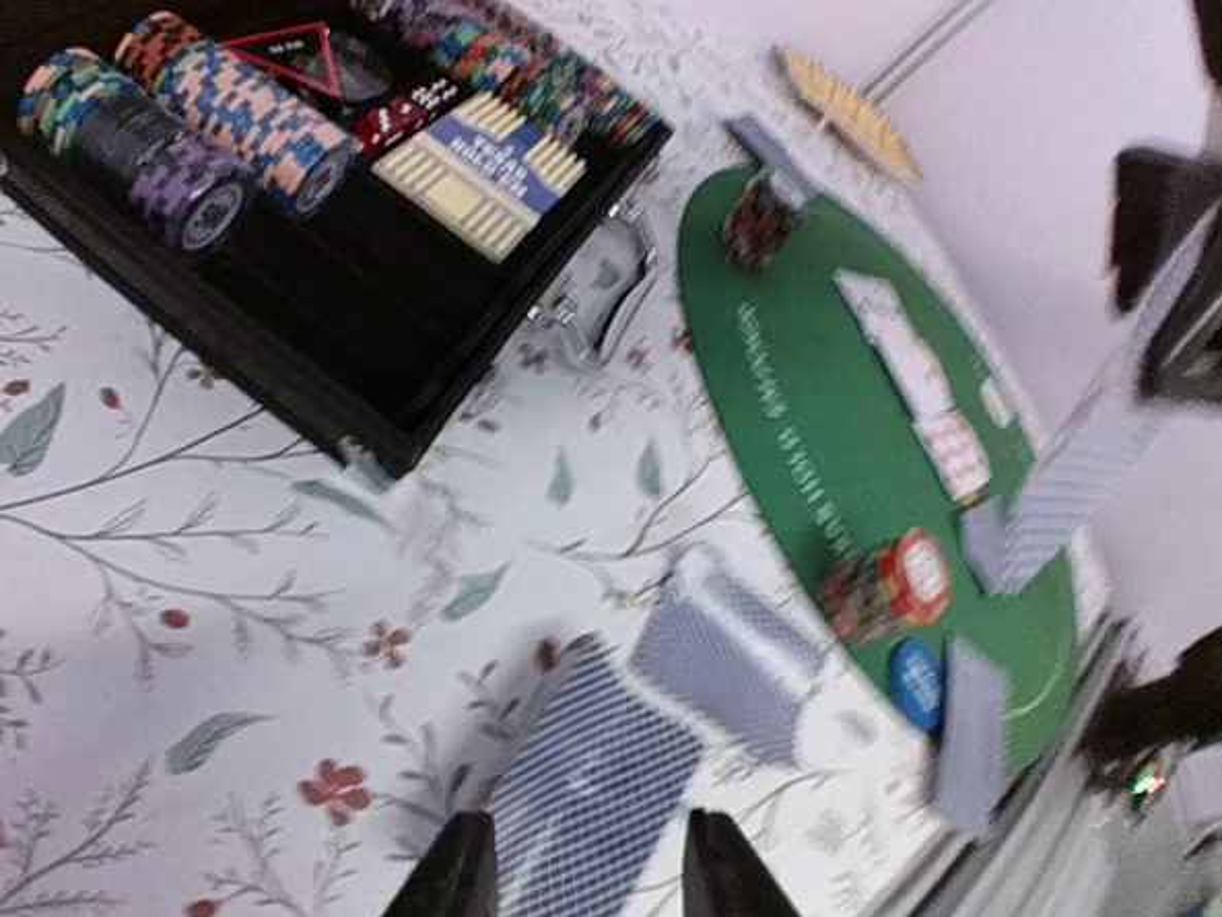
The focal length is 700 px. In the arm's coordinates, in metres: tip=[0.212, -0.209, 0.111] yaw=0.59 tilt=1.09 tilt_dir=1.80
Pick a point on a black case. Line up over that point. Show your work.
Black case: at (357, 320)
Spot straight below the gripper: (377, 839)
Offset right in the image ≈ -0.034 m
Offset up in the image ≈ 0.160 m
Image right, in the arm's axes = (cos(yaw), sin(yaw)) = (cos(0.59), sin(0.59)) = (0.831, 0.556)
Image up, in the arm's axes = (-sin(yaw), cos(yaw)) = (-0.556, 0.831)
Move = offset right × image right + offset up × image up = -0.034 × (0.831, 0.556) + 0.160 × (-0.556, 0.831) = (-0.117, 0.114) m
Target = tip + move = (0.212, -0.209) + (-0.117, 0.114) = (0.095, -0.095) m
Distance to move = √((-0.117)² + 0.114²) = 0.163 m
Lined up before moving (within 0.02 m)? 0.163 ≥ 0.02, so no
